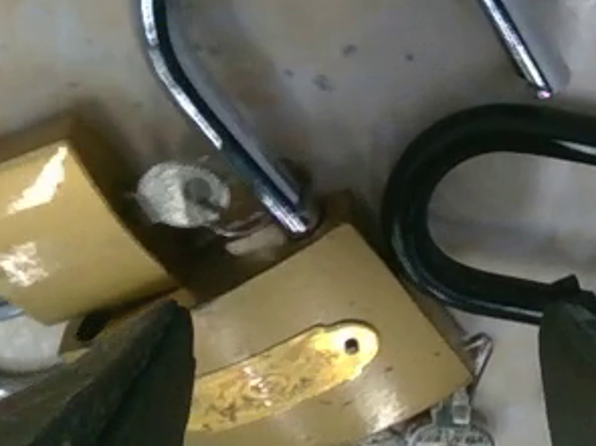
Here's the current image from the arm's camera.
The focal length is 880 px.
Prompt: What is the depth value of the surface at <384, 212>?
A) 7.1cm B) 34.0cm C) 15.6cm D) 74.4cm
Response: C)

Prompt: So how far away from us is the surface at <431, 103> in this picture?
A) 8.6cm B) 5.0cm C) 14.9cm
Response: C)

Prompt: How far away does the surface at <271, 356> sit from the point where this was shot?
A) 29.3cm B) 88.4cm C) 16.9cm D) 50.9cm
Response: C)

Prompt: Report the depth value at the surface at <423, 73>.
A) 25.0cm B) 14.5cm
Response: B)

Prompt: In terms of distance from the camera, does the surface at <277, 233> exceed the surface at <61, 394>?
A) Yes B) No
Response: A)

